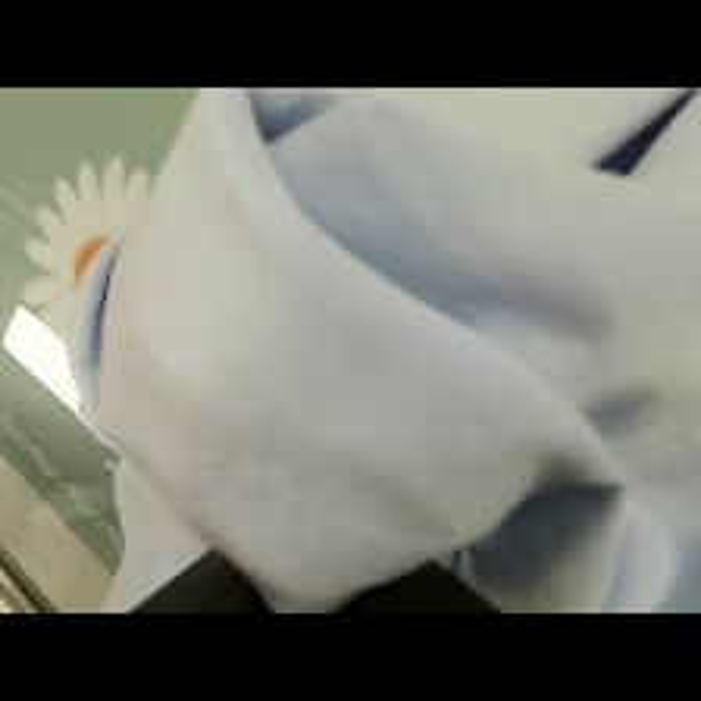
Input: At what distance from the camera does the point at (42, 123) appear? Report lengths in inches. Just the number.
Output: 17.2
